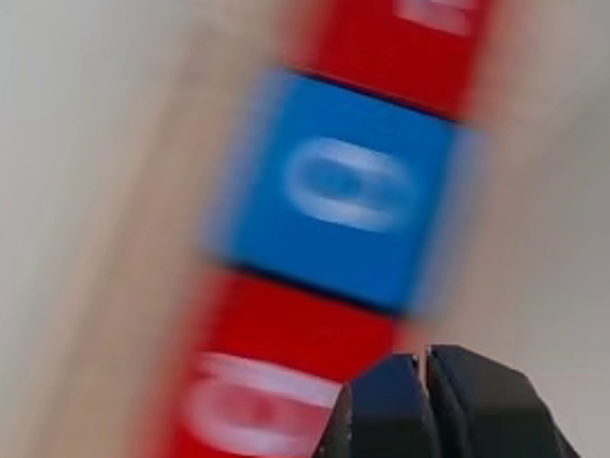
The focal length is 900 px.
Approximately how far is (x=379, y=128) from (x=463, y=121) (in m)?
0.015

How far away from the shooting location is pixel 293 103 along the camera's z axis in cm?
14.4

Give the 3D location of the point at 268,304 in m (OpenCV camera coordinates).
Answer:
(-0.005, 0.011, 0.132)

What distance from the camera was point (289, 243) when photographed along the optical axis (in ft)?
0.443

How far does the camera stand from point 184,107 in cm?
15.8

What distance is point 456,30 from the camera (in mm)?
152

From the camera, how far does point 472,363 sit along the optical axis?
8.8 cm

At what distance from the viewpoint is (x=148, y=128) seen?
6.16 inches

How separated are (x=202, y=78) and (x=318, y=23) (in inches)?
0.91

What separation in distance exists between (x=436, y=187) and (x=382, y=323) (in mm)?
24

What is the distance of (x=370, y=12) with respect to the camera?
15.2 cm

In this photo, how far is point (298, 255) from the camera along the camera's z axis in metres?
0.134

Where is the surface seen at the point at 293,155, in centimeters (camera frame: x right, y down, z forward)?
(-0.1, -1.1, 14.1)

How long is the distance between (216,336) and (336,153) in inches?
1.33

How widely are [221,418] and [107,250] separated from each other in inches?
1.46

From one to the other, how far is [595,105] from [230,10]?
0.067 m

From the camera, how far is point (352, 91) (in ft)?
0.475

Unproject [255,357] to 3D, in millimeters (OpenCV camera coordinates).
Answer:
(-7, 19, 129)
